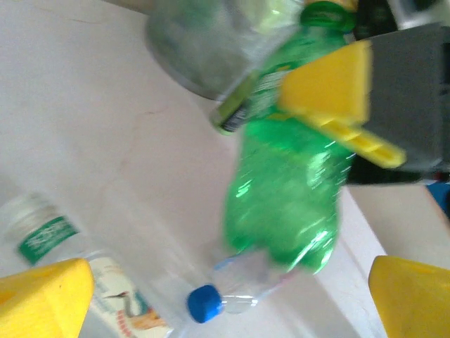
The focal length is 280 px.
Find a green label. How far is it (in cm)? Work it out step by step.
Location: (43, 239)
Endpoints: (39, 228), (52, 247)
Size in the image = sqrt((52 - 39)**2 + (247 - 228)**2) = 23 px
Actual size ~ 1.7 cm
Depth = focal length * actual size / size in the image = 280 * 1.7 / 23 = 20.7 cm
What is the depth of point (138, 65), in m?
0.424
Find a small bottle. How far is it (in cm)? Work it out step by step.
Location: (247, 276)
Endpoints: (220, 263), (253, 305)
Size in the image = sqrt((253 - 220)**2 + (305 - 263)**2) = 53 px
Actual size ~ 6.2 cm
Depth = focal length * actual size / size in the image = 280 * 6.2 / 53 = 32.8 cm
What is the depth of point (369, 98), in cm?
10.5
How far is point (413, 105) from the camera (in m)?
0.105
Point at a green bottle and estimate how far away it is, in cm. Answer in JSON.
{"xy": [282, 208], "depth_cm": 13.1}
